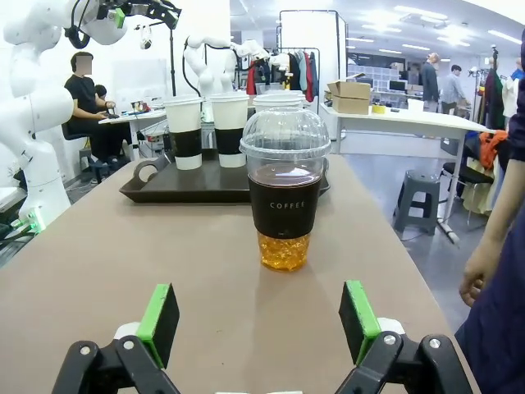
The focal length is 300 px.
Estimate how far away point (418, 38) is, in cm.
486.0
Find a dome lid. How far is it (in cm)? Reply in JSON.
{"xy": [285, 132], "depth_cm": 26.2}
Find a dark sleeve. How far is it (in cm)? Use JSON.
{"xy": [285, 206], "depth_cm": 28.9}
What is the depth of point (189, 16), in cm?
309.1
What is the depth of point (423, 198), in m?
2.227
